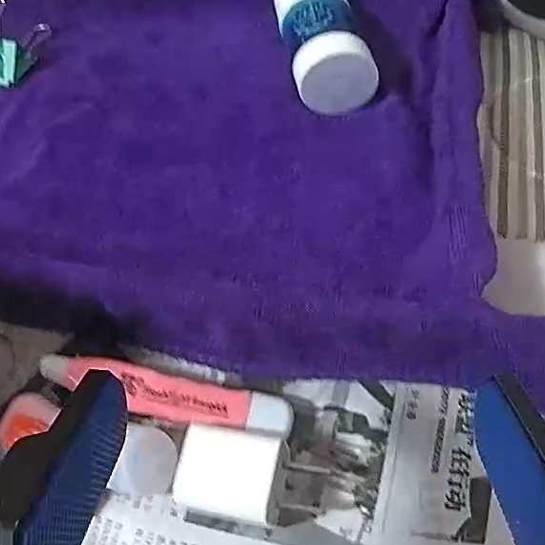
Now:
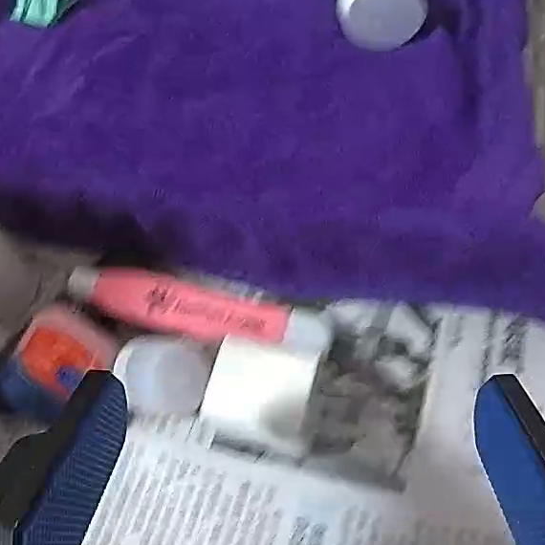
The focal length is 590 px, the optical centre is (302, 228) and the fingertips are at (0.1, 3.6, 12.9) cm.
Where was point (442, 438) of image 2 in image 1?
[400, 507]
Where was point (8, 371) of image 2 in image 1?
out of view
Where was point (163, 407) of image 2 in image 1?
[137, 488]
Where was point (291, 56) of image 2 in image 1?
[249, 120]
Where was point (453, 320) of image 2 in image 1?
[408, 395]
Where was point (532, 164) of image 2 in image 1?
[485, 236]
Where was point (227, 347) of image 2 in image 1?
[194, 430]
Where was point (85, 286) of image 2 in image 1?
[56, 370]
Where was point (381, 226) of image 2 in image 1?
[340, 301]
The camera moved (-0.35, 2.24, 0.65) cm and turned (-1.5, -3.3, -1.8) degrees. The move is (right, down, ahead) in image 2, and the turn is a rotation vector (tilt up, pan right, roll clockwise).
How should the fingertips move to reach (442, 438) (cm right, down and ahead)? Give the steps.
In image 1: (400, 507)
Lens distortion: too large to triangulate
Estimated depth ≈ 16.3 cm
Right of the camera ≈ 4.1 cm
Down from the camera ≈ 6.2 cm
Offset = (right, down, depth) − fingertips = (4.1, 6.2, 16.3) − (0.1, 3.6, 12.9) = (4.0, 2.6, 3.4) cm
Between the fingers? no
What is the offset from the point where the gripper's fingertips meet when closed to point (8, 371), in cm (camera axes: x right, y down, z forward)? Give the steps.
In image 1: out of view, so can't triangulate
Estimated depth ≈ 16.1 cm
Right of the camera ≈ -9.0 cm
Down from the camera ≈ 4.4 cm
Offset = (right, down, depth) − fingertips = (-9.0, 4.4, 16.1) − (0.1, 3.6, 12.9) = (-9.1, 0.8, 3.2) cm
Between the fingers? no
